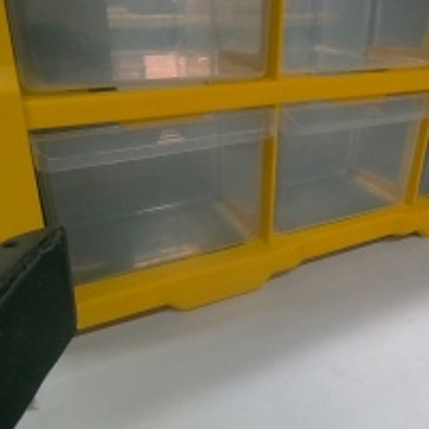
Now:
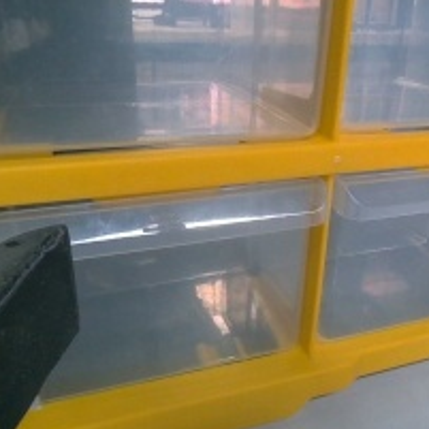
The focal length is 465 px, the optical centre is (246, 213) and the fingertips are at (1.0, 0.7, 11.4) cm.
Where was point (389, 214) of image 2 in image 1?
[318, 130]
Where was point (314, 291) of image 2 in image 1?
[269, 194]
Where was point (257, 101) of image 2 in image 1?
[216, 59]
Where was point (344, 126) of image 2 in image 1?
[283, 71]
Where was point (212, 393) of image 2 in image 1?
[201, 272]
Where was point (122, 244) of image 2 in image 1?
[138, 152]
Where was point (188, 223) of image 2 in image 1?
[181, 138]
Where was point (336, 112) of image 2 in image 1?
[277, 61]
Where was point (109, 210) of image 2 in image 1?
[128, 130]
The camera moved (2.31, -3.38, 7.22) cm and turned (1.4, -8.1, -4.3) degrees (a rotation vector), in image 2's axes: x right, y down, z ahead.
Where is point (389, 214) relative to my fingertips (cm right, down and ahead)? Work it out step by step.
Same point in image 1: (318, 130)
Lens distortion: small
Corrected for the turn = (318, 130) rotated by (-1.4, 8.1, 4.3) degrees = (393, 147)
Disparity in y = 147 - 214 = -67 px
Pixels from centre = 147 - 213 = -66 px
Depth = (focal length * move down - pixels from centre * move ahead) / disparity = (465 * (-3.38) - (-66) * 7.22) / (-67) = (-1571.7 - (-476.52)) / (-67) = -1095.18 / (-67) = 16.3 cm
Right of the camera = (x - centre x) * depth / focal length = (389 - 246) * 16.3 / 465 = 5.0 cm
Down from the camera = (y - centre y) * depth / focal length = (214 - 213) * 16.3 / 465 = 0.0 cm
Offset = (right, down, depth) - fingertips = (5.0, 0.0, 16.3) - (1.0, 0.7, 11.4) = (4.0, -0.7, 4.9) cm
Between the fingers? no
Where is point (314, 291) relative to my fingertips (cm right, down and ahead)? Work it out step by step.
Same point in image 1: (269, 194)
Lens distortion: small
Corrected for the turn = (269, 194) rotated by (-1.4, 8.1, 4.3) degrees = (337, 209)
Disparity in y = 209 - 291 = -82 px
Pixels from centre = 209 - 213 = -4 px
Depth = (focal length * move down - pixels from centre * move ahead) / disparity = (465 * (-3.38) - (-4) * 7.22) / (-82) = (-1571.7 - (-28.88)) / (-82) = -1542.82 / (-82) = 18.8 cm
Right of the camera = (x - centre x) * depth / focal length = (314 - 246) * 18.8 / 465 = 2.7 cm
Down from the camera = (y - centre y) * depth / focal length = (291 - 213) * 18.8 / 465 = 3.2 cm
Offset = (right, down, depth) - fingertips = (2.7, 3.2, 18.8) - (1.0, 0.7, 11.4) = (1.7, 2.5, 7.4) cm
Between the fingers? no
